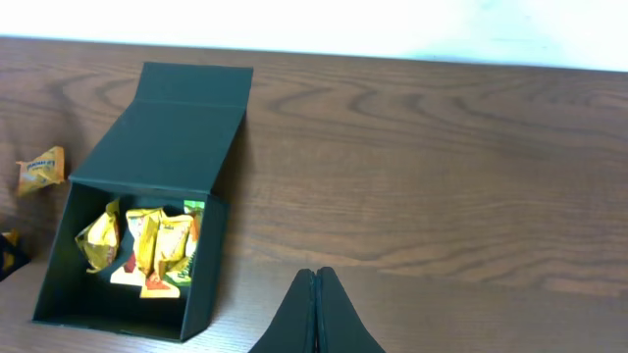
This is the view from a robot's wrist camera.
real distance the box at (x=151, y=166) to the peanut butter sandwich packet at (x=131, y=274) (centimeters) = 15
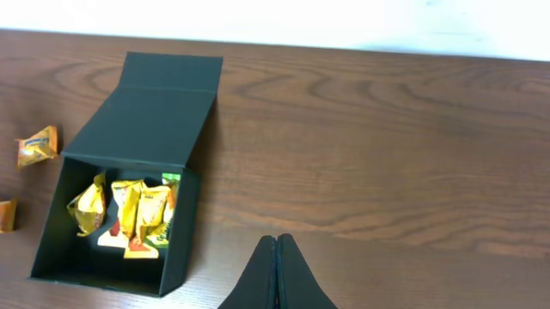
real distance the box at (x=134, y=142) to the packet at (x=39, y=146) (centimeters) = 19
